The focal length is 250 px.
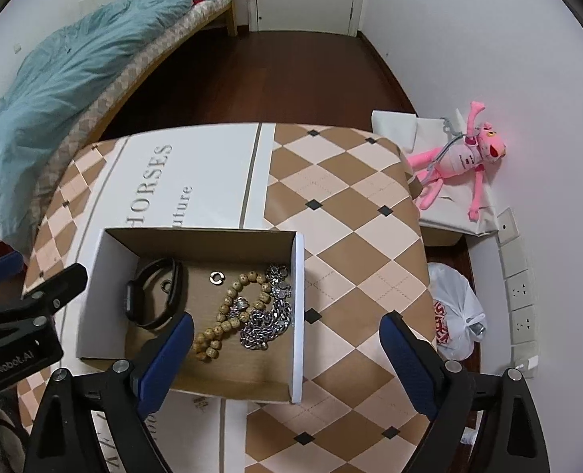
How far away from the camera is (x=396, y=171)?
0.295m

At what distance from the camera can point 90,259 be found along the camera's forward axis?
0.230m

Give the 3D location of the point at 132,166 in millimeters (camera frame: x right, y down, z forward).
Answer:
(-229, -104, 292)

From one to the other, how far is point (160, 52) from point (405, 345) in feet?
3.385

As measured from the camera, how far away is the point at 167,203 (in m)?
0.265

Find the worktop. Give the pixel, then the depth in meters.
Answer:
(351, 229), 0.257 meters

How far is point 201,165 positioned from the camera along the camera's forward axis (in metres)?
0.291

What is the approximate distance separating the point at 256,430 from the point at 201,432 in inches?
2.10

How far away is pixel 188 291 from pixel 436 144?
2.637 feet

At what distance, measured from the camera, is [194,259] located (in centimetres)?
22.8

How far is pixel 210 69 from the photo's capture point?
1.213 metres

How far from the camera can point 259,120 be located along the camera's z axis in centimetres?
98.4

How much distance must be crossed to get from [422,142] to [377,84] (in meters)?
0.783

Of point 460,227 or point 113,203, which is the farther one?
point 460,227

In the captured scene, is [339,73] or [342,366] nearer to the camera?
[342,366]

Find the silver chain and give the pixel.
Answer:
(268, 324)

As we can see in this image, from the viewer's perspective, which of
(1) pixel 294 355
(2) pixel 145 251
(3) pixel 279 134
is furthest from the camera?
(3) pixel 279 134

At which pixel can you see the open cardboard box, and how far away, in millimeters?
[298, 315], 150 millimeters

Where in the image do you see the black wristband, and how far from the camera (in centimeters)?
[151,295], 21.6 centimeters

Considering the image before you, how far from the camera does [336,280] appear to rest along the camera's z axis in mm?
232

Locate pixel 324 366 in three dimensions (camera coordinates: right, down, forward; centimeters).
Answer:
(3.0, 11.5, 19.7)
